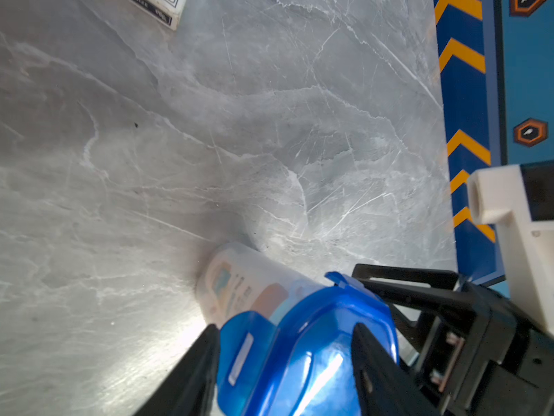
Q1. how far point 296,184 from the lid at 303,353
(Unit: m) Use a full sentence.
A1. The distance separating point 296,184 and the lid at 303,353 is roughly 0.188m.

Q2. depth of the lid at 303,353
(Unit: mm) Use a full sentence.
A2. The distance from the camera to the lid at 303,353 is 92mm.

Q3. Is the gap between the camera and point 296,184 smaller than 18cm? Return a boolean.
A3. false

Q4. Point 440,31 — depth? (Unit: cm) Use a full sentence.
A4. Point 440,31 has a depth from the camera of 43.1cm.

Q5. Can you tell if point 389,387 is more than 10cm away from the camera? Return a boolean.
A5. false

